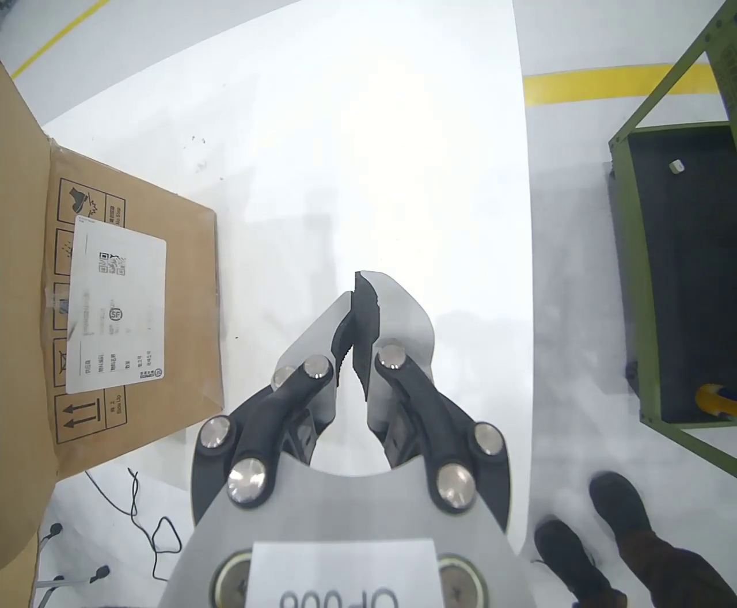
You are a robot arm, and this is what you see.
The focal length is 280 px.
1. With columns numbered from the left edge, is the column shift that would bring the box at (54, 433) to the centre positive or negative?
Positive
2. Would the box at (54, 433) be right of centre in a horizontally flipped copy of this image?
Yes
